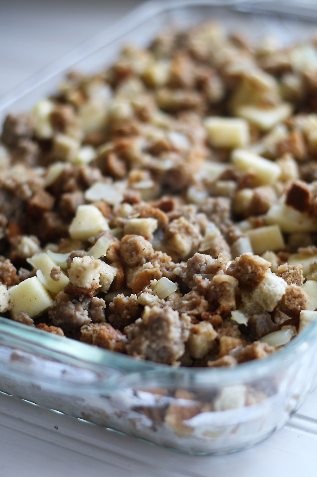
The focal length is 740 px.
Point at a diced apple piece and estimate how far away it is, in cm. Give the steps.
Position in the image: (265, 114)
Endpoints: (237, 115), (291, 113)
Span in pixels = √((291 − 237)² + (115 − 113)²) = 54 px
Real span ≈ 2.9 cm
Distance from the camera = focal length × real span / span in pixels = 740 × 2.9 / 54 = 39.7 cm
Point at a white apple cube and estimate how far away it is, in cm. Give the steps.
Position in the image: (256, 166)
Endpoints: (232, 153), (278, 177)
Span in pixels = √((278 − 232)² + (177 − 153)²) = 52 px
Real span ≈ 2.5 cm
Distance from the camera = focal length × real span / span in pixels = 740 × 2.5 / 52 = 35.6 cm
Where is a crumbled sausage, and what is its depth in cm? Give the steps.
Position in the image: (157, 336)
Endpoints: (125, 334), (187, 336)
Span in pixels = √((187 − 125)² + (336 − 334)²) = 62 px
Real span ≈ 2.2 cm
Distance from the camera = focal length × real span / span in pixels = 740 × 2.2 / 62 = 26.3 cm
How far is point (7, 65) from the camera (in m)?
0.51
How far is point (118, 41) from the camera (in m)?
0.45
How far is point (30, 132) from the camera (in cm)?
37.7
